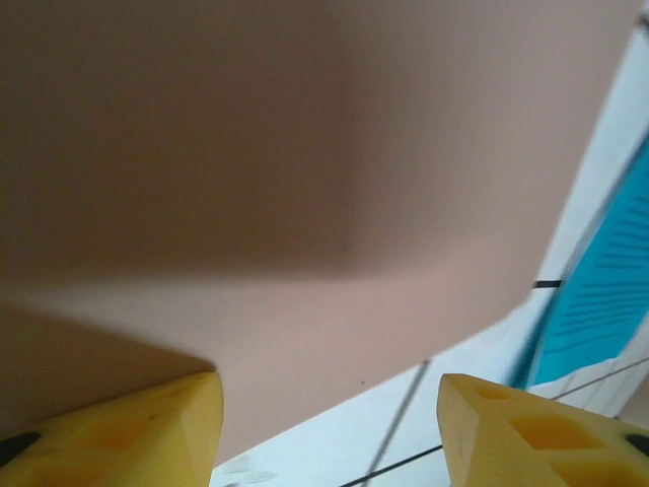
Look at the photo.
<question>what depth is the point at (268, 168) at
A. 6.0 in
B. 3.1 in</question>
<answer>B.</answer>
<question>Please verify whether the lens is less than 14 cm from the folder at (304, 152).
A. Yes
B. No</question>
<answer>A.</answer>
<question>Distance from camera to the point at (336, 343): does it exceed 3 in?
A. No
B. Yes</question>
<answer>B.</answer>
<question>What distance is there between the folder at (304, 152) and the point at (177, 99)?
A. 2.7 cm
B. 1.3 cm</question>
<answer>A.</answer>
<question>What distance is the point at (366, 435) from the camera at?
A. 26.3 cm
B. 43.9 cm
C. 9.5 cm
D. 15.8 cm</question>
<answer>D.</answer>
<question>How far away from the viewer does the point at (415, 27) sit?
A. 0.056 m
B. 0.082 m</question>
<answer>B.</answer>
